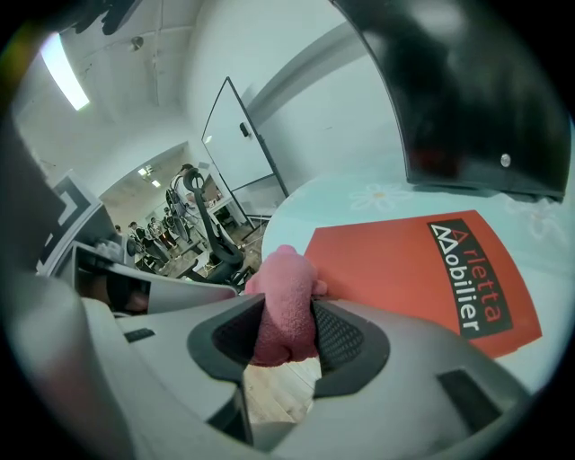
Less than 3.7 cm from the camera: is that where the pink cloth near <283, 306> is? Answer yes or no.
No
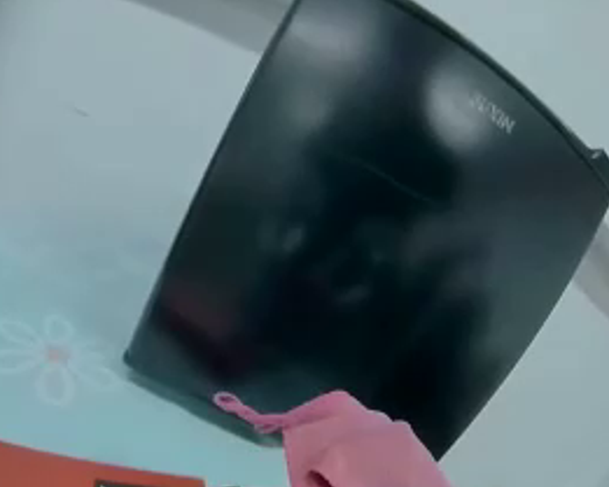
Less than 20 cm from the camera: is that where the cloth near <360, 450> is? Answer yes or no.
Yes
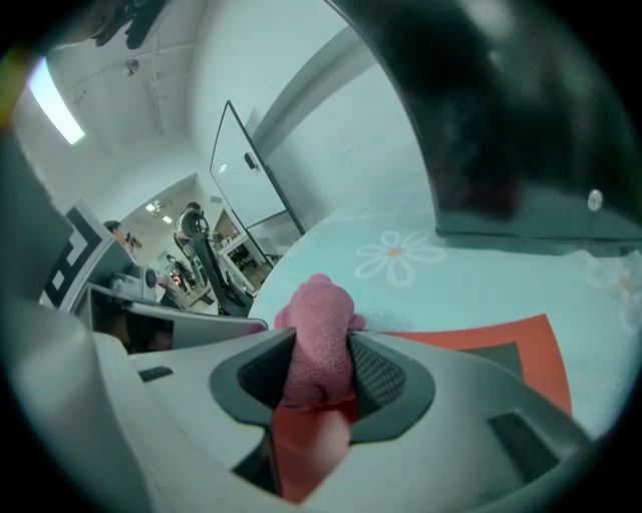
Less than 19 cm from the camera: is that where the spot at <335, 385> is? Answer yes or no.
Yes
